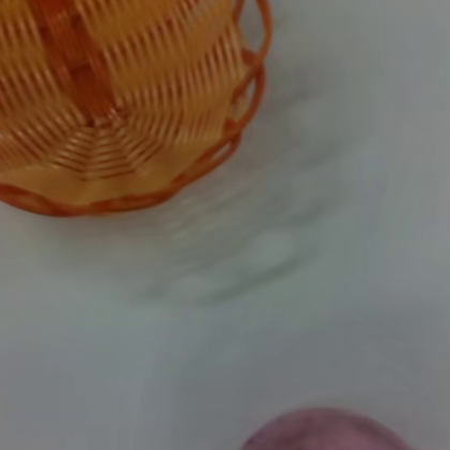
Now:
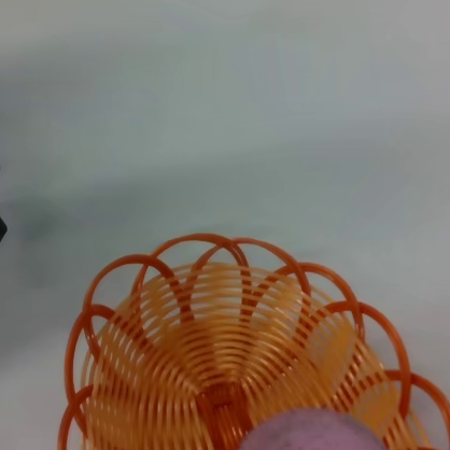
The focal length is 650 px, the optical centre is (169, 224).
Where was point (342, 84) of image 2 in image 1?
out of view
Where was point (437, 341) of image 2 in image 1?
out of view
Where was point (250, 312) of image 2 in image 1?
out of view
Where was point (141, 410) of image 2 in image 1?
out of view
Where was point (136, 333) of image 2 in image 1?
out of view
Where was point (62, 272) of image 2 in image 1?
out of view
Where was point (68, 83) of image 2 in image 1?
out of view
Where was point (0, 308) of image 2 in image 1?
out of view
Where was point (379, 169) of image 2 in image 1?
out of view
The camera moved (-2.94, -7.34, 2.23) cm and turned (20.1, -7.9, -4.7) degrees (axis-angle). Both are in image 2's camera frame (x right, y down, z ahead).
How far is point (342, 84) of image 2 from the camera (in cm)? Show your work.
Same point in image 1: out of view, so can't triangulate
Depth ~ 39.4 cm
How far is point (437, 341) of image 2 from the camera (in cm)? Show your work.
Same point in image 1: out of view, so can't triangulate
Depth ~ 27.9 cm
